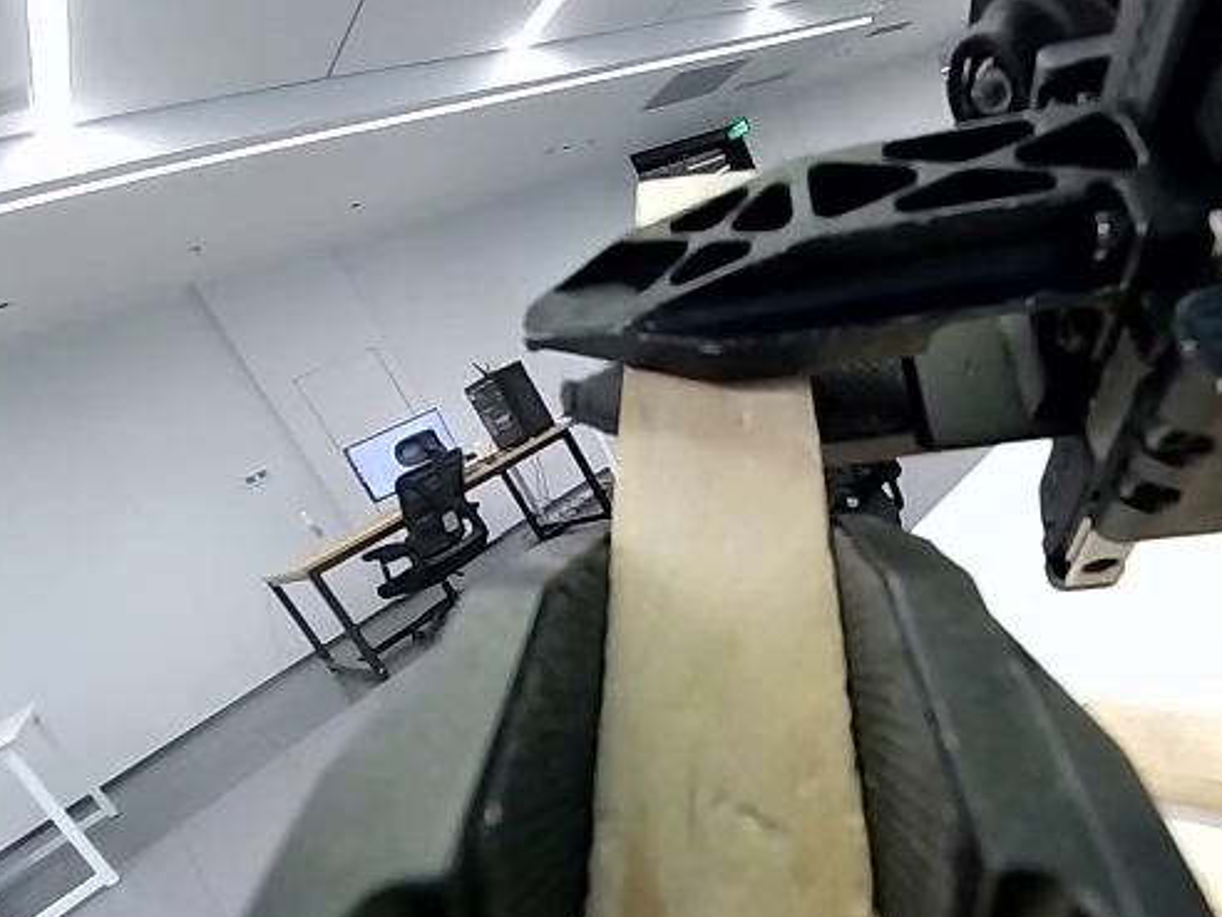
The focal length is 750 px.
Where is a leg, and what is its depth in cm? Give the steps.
Pixel: (716, 721)
Endpoints: (602, 720), (850, 720)
Size in the image = 850 - 602 = 248 px
Actual size ≈ 2.6 cm
Distance from the camera = focal length * actual size / size in the image = 750 * 2.6 / 248 = 7.9 cm
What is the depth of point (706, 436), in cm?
9.2
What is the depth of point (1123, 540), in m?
0.127
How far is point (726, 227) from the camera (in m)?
0.099
